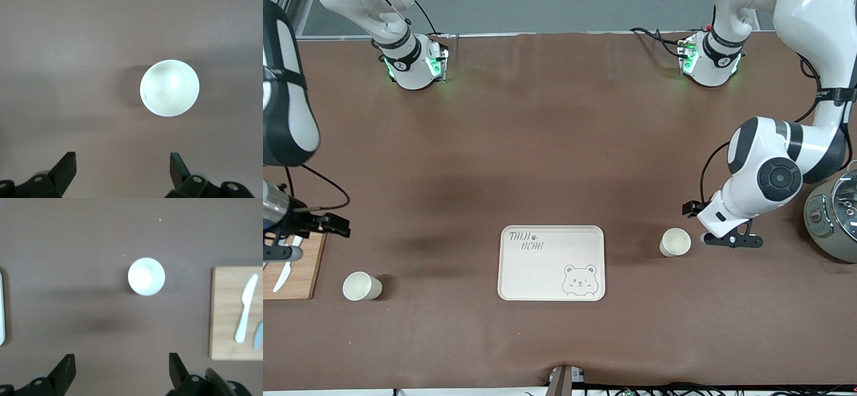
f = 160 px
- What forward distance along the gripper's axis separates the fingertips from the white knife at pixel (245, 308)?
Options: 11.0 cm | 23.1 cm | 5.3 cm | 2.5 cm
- 23.1 cm
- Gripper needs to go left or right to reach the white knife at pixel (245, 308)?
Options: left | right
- right
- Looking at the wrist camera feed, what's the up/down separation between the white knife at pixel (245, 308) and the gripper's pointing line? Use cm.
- 0.7 cm up
